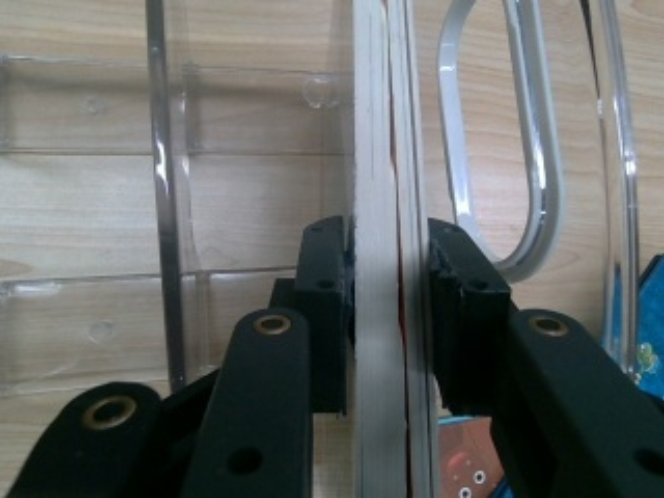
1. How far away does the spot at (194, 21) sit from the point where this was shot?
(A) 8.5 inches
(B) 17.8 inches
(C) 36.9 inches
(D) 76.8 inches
(A) 8.5 inches
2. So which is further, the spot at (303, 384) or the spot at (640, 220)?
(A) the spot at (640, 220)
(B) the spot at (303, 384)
(A) the spot at (640, 220)
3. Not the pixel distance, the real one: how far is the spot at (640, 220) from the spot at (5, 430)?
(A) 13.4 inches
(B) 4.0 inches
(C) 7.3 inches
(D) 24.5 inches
(A) 13.4 inches
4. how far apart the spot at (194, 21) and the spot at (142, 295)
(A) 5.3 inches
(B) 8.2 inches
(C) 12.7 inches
(A) 5.3 inches
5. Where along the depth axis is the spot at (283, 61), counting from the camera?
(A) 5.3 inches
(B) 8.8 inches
(B) 8.8 inches
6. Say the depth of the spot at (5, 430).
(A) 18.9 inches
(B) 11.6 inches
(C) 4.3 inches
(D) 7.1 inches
(D) 7.1 inches
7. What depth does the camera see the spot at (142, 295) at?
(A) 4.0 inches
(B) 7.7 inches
(B) 7.7 inches
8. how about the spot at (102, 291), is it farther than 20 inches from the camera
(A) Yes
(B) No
(B) No
